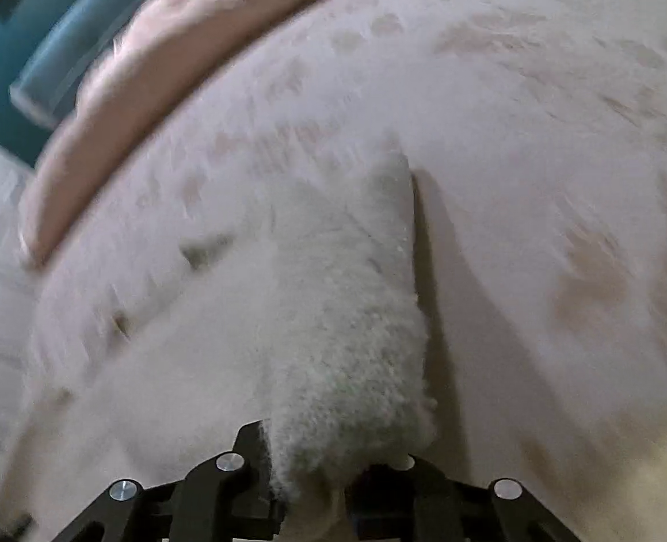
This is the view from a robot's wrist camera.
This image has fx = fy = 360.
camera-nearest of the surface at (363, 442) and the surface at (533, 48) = The surface at (363, 442).
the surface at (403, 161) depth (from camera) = 25.1 cm.
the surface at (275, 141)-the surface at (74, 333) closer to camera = The surface at (275, 141).
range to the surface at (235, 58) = 65.3 cm.
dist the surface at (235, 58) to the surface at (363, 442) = 79.9 cm.
